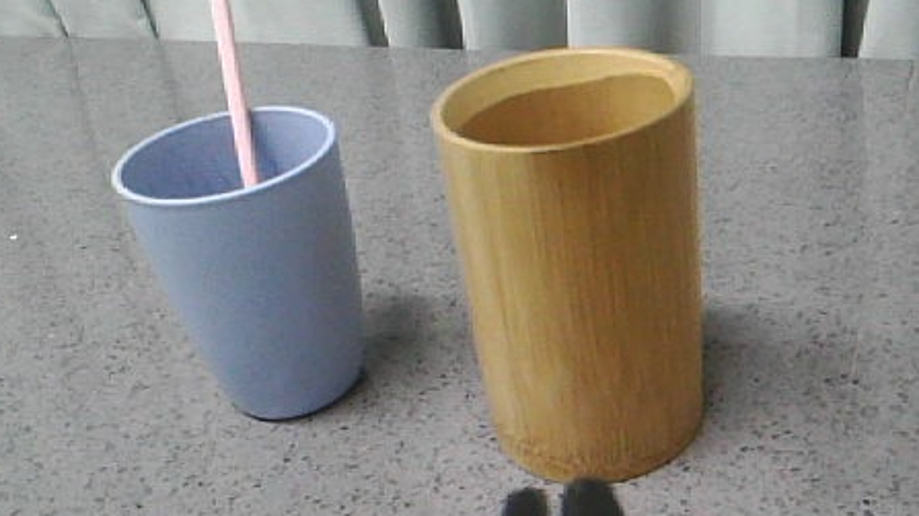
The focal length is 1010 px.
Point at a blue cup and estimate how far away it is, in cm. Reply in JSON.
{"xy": [255, 266], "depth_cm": 34.9}
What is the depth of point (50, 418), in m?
0.42
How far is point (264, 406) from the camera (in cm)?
39.4
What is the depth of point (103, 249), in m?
0.54
